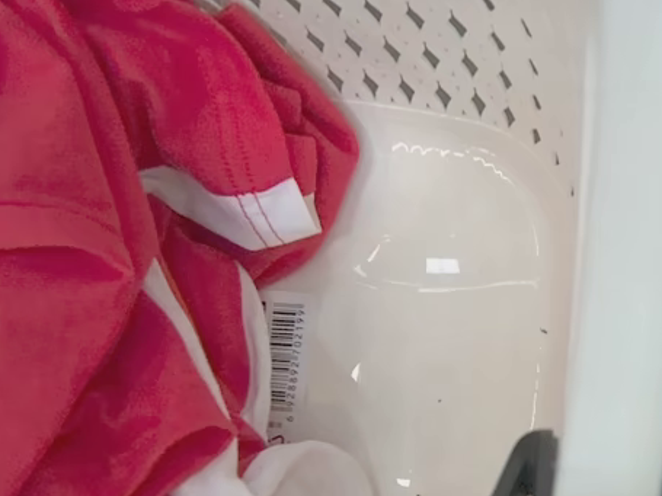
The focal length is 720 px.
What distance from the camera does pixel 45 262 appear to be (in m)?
0.199

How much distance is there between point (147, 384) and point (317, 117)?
8.6cm

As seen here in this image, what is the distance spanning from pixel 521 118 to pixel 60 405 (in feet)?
0.442

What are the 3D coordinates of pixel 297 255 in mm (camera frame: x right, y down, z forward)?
(-9, 3, 230)

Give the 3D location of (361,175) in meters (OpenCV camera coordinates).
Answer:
(0.010, -0.022, 0.233)

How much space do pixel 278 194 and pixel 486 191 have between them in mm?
58

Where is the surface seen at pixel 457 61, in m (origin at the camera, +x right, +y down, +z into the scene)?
(0.034, -0.050, 0.204)

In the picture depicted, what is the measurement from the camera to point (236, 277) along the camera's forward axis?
22.1 cm

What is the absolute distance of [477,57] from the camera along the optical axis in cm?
19.8

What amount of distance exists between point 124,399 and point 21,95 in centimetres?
7.5

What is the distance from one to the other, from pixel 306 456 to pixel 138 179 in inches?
3.19

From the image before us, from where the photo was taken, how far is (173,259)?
21.8 cm

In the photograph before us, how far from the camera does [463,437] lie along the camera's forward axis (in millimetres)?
209

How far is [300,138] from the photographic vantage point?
21.6 centimetres

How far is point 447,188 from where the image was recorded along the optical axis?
0.223 metres

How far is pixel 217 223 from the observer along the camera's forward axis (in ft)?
0.718

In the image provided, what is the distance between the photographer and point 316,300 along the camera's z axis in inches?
9.20
